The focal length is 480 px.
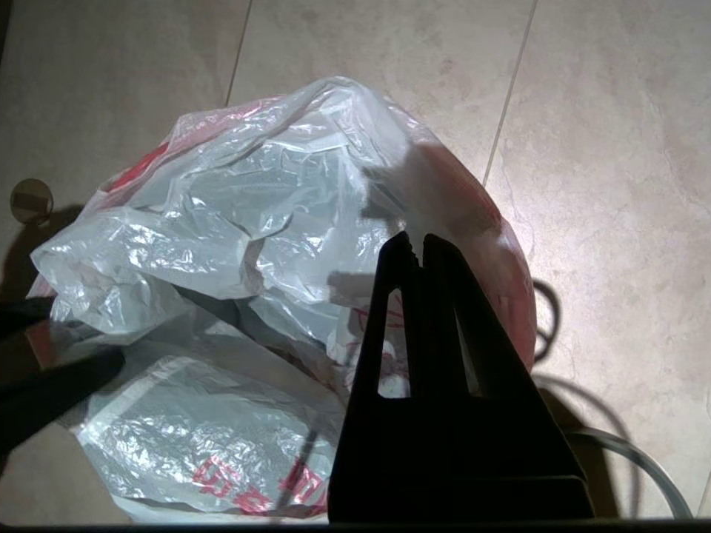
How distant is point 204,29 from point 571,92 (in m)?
0.414

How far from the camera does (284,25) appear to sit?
21.28 inches

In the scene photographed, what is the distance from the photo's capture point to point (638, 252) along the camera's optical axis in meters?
0.470

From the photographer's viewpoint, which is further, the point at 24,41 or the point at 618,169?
the point at 24,41

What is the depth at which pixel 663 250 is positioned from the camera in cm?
46.5

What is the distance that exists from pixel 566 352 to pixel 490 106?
27.2cm

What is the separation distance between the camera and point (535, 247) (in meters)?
0.492

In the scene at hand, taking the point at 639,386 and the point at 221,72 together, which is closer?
the point at 639,386

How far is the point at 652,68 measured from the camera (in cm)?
46.1

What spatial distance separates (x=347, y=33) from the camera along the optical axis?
1.724ft

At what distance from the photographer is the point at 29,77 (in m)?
0.611

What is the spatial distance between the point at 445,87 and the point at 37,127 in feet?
1.644

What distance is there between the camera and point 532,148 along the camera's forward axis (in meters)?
0.489

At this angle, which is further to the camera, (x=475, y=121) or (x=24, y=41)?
(x=24, y=41)

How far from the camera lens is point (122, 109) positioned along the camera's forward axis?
585 millimetres

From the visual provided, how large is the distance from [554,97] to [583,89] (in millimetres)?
30

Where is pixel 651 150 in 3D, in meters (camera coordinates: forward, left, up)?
(0.463, -0.299, 0.117)

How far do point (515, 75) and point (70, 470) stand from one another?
715mm

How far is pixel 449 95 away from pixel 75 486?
0.662 m

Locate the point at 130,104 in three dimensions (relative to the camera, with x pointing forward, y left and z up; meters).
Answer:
(0.583, 0.266, 0.192)

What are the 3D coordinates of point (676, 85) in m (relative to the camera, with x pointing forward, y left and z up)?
(0.456, -0.321, 0.181)
